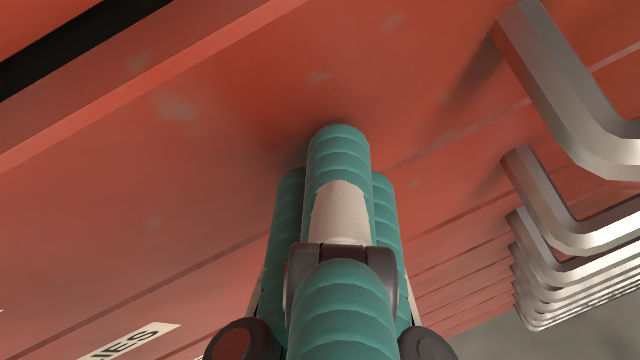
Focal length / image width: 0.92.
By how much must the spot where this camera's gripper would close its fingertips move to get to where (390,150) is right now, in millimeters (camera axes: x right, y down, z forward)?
(15, -13, 27)

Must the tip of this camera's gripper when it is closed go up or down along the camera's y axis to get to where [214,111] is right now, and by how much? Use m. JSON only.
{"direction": "up", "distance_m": 0.018}

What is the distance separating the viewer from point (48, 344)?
7.75 inches

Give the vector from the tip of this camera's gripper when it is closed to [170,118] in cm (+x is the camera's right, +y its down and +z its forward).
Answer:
(-3.1, -1.6, -2.4)

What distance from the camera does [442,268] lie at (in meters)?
0.343

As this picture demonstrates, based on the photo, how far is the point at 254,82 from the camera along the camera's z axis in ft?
0.352

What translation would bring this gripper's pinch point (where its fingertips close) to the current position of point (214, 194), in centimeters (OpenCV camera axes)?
(-2.9, -0.1, 1.1)

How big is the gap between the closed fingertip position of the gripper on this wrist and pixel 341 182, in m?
0.021

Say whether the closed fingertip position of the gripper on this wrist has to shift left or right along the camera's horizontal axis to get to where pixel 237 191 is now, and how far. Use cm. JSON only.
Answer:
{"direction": "left", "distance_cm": 2.4}

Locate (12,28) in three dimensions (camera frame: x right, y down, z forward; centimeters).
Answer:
(-5.1, -2.5, 9.7)

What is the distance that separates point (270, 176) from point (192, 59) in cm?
5.3

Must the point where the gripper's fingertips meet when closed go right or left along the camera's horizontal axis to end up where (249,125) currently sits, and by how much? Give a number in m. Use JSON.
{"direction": "left", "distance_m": 0.018}

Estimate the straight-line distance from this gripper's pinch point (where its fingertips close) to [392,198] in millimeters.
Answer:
13

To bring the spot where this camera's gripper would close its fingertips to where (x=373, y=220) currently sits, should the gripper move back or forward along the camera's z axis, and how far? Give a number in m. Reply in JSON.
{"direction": "back", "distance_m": 0.022}

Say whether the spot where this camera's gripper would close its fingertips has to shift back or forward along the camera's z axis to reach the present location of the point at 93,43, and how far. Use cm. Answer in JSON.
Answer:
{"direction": "forward", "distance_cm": 8.1}

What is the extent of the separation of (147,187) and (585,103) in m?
0.089

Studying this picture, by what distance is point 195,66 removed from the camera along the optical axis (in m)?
0.097

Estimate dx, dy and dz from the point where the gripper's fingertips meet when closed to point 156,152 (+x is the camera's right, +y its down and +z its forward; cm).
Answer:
(-3.6, -1.0, -1.5)

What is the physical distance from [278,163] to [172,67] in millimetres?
48

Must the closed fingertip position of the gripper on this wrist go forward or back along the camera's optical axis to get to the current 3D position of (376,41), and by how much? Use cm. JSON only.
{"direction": "back", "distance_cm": 2.1}
